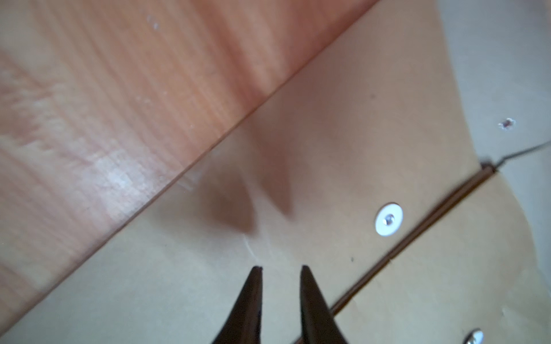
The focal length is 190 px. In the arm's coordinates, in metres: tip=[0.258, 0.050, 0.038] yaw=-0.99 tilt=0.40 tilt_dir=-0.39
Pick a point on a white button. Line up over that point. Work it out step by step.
White button: pixel (389, 219)
Spot straight below the gripper: (266, 247)
Gap right in the picture ≈ 0.092 m
Gap up in the picture ≈ 0.002 m
Picture right, in the arm's axes = (cos(yaw), sin(yaw)) = (cos(-0.99), sin(-0.99)) = (0.549, -0.836)
Picture up, in the arm's axes = (-sin(yaw), cos(yaw)) = (0.836, 0.549)
Move = gap right × picture right + gap up × picture up = 0.092 × (0.549, -0.836) + 0.002 × (0.836, 0.549) = (0.052, -0.076) m
New position = tip + move = (0.258, 0.050) + (0.052, -0.076) = (0.310, -0.026) m
Distance to move = √(0.052² + (-0.076)²) = 0.092 m
Lined up before the move (within 0.02 m)? 0.092 ≥ 0.02, so no
